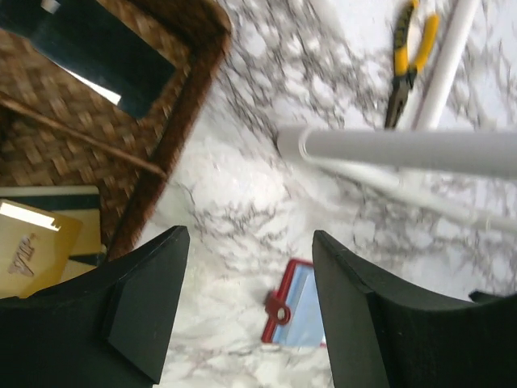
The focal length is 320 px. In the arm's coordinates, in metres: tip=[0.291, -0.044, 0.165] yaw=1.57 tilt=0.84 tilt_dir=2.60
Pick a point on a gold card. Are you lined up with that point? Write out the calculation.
Gold card: pixel (32, 246)
Spot straight below the gripper: (166, 192)
Offset right in the picture ≈ -0.102 m
Offset up in the picture ≈ -0.031 m
Picture right, in the arm's axes = (cos(yaw), sin(yaw)) = (cos(1.57), sin(1.57)) = (0.001, 1.000)
Picture up, in the arm's axes = (-sin(yaw), cos(yaw)) = (-1.000, 0.001)
Move = offset right × picture right + offset up × picture up = -0.102 × (0.001, 1.000) + (-0.031) × (-1.000, 0.001) = (0.031, -0.102) m
New position = tip + move = (0.291, -0.044) + (0.031, -0.102) = (0.322, -0.146) m
Length of the move = √(0.031² + (-0.102)²) = 0.107 m
Lined up (within 0.02 m)? 0.107 ≥ 0.02, so no
